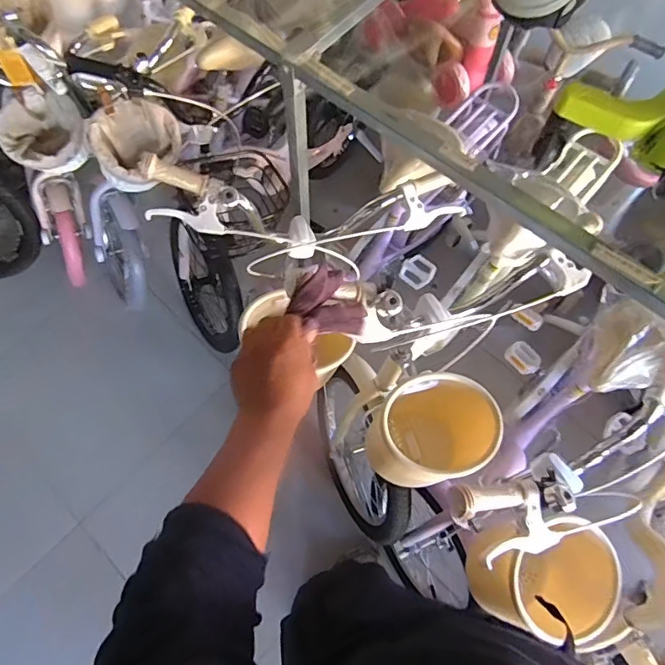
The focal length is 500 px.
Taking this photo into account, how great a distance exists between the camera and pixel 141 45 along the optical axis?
4.867ft

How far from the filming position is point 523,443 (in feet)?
3.86

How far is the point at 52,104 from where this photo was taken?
3.791 feet

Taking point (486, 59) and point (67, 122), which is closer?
point (67, 122)

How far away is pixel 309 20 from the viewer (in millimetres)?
1991

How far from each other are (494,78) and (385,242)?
0.59 meters

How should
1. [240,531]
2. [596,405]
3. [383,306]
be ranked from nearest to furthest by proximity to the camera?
[240,531] → [383,306] → [596,405]

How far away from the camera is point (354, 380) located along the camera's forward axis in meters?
1.10

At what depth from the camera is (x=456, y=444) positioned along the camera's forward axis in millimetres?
970

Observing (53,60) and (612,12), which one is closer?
(53,60)

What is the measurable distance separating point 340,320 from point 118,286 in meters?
1.21

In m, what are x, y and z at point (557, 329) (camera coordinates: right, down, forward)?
(0.617, -0.013, 1.426)

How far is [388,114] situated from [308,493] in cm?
108.8

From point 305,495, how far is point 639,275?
108.8 cm

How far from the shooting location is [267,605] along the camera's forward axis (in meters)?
1.25

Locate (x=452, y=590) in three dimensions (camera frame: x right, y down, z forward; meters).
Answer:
(0.273, 0.599, 1.197)

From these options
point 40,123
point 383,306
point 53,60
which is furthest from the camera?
point 40,123

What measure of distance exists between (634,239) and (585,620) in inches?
43.29

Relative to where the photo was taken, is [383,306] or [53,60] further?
[53,60]

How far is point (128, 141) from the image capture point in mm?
1131

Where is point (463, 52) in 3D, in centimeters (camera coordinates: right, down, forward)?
(38.4, -84.0, 148.8)

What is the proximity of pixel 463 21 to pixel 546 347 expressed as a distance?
0.96 metres

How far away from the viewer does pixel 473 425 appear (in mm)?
987
